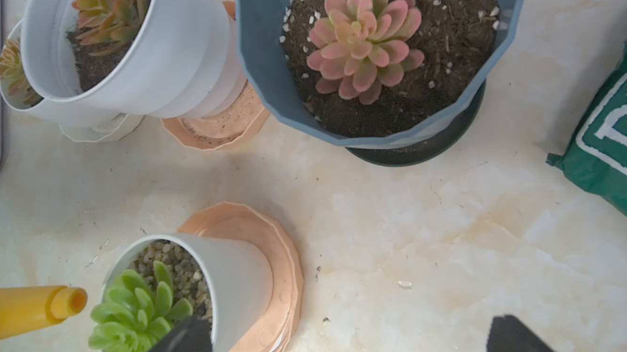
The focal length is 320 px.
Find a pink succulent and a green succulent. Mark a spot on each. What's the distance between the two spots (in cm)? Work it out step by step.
Pink succulent: pixel (365, 56), depth ≈ 15.7 cm
Green succulent: pixel (137, 314), depth ≈ 17.5 cm
Gap in the image plane ≈ 17.9 cm
Depth gap = 17.5 - 15.7 = 1.8 cm
Straight-line distance = sqrt(gap in the image plane^2 + depth gap^2) = sqrt(17.9^2 + 1.8^2) = 18.0 cm
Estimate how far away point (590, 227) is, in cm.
21.0
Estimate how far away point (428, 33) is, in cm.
16.8
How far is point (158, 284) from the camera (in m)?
0.182
